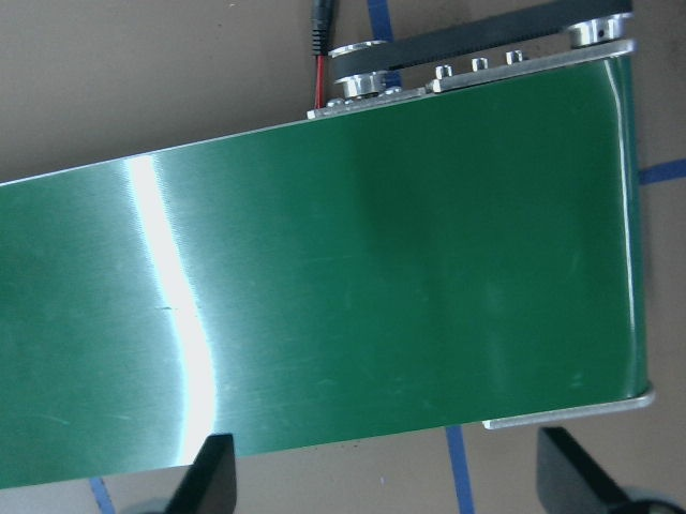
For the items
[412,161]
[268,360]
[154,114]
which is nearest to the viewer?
[412,161]

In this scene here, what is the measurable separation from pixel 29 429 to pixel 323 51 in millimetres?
250

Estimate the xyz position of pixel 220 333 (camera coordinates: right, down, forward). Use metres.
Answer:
(-0.061, 0.037, 0.236)

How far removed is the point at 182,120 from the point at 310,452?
223 millimetres

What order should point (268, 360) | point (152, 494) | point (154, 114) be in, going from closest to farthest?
point (268, 360)
point (154, 114)
point (152, 494)

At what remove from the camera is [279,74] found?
26.7 cm

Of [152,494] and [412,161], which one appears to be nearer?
[412,161]

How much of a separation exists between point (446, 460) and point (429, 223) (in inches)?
7.27

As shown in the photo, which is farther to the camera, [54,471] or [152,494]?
[152,494]

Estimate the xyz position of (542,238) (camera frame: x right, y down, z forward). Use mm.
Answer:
(85, -8, 216)

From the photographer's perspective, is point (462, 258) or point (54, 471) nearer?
point (462, 258)

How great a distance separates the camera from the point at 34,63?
0.273m

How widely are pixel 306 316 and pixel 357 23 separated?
0.504 ft

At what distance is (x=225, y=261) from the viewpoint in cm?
22.7

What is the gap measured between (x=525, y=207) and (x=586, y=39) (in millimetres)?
71

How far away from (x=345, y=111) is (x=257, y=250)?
0.237ft

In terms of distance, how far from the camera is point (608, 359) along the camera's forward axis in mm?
226

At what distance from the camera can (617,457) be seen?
1.034ft

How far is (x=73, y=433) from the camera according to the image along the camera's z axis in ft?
0.836

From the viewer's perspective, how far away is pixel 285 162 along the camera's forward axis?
0.700 ft

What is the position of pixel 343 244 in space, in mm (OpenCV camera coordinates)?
(-2, -5, 222)

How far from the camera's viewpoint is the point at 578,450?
129mm

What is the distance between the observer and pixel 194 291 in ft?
0.761
